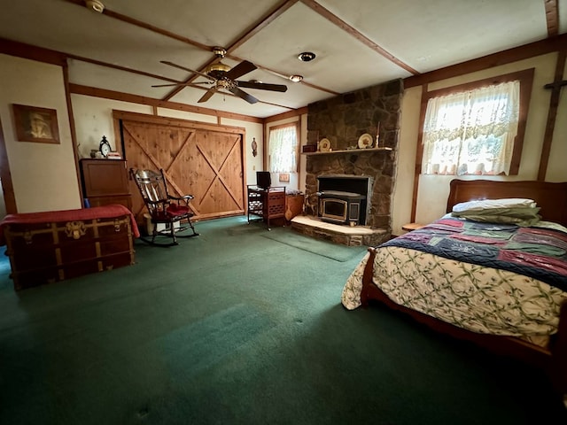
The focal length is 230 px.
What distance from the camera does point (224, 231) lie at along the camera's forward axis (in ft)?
15.0

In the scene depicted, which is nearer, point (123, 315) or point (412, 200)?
point (123, 315)

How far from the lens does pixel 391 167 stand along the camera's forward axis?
378 centimetres

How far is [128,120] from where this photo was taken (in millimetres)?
4293

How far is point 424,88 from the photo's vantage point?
3.37 meters

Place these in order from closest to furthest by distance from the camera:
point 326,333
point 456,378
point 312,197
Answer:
point 456,378, point 326,333, point 312,197

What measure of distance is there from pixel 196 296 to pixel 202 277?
0.40 m

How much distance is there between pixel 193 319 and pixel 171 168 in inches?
156

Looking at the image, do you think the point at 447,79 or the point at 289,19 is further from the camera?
the point at 447,79

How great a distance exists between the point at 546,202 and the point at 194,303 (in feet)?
12.8

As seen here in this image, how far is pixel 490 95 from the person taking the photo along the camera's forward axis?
2.84 meters

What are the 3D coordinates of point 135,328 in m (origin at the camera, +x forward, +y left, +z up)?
(1.77, 1.14, -0.90)

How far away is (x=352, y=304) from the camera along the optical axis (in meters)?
2.03

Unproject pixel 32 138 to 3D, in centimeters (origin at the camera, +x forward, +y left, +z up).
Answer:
(279, 306, 90)

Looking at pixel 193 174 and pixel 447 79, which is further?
pixel 193 174

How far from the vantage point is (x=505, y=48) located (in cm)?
266

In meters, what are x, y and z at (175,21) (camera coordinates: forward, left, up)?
(2.16, 1.02, 1.80)

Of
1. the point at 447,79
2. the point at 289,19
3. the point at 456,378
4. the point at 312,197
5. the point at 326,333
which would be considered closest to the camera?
the point at 456,378

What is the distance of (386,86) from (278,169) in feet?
10.2

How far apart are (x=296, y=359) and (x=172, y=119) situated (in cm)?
504

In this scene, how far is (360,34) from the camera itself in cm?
236

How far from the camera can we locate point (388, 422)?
1109 mm

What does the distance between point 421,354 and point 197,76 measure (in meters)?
4.16
